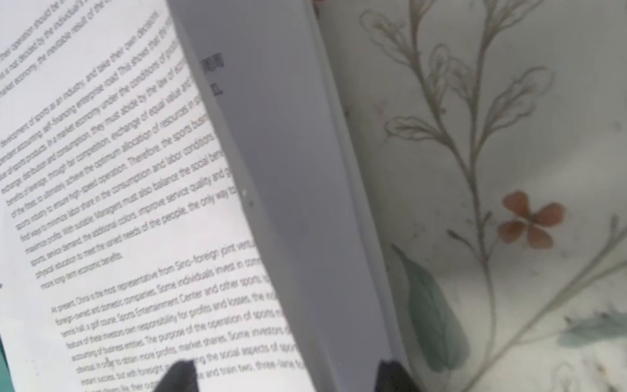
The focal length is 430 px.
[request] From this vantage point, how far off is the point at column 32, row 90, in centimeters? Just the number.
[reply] 16.4
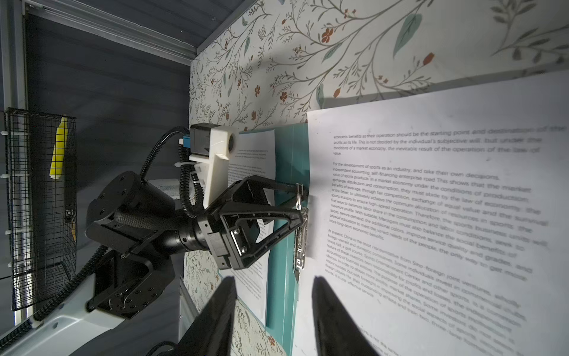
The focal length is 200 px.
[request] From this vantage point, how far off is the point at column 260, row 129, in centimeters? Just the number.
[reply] 33.8
